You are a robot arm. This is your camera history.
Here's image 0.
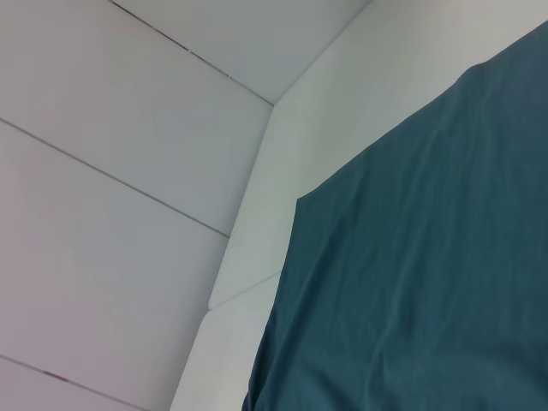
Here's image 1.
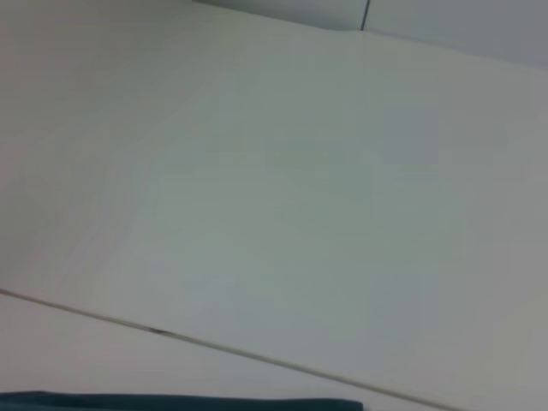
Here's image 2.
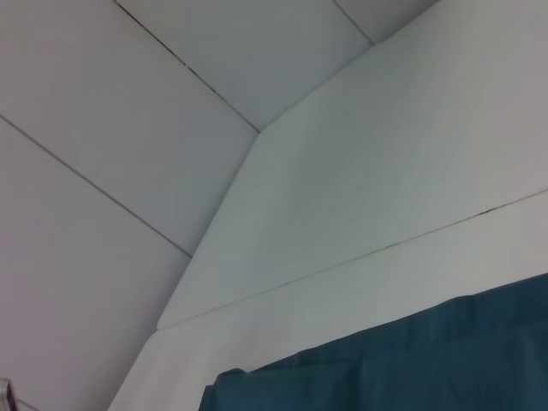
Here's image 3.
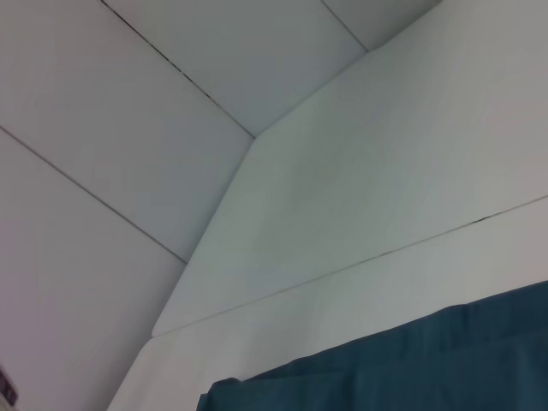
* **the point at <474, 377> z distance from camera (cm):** 36
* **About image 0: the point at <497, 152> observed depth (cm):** 49
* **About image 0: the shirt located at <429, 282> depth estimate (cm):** 48
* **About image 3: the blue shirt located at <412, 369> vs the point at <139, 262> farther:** point at <139, 262>
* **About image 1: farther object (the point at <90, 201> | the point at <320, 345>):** point at <90, 201>
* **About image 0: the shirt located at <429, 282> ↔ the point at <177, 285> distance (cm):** 70
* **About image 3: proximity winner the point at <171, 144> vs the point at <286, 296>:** point at <286, 296>
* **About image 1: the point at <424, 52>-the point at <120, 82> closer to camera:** point at <120, 82>
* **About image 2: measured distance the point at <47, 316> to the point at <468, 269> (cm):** 79
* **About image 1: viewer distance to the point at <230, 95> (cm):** 59
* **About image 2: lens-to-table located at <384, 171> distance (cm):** 68
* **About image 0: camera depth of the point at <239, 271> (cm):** 99
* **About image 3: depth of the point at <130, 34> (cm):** 120
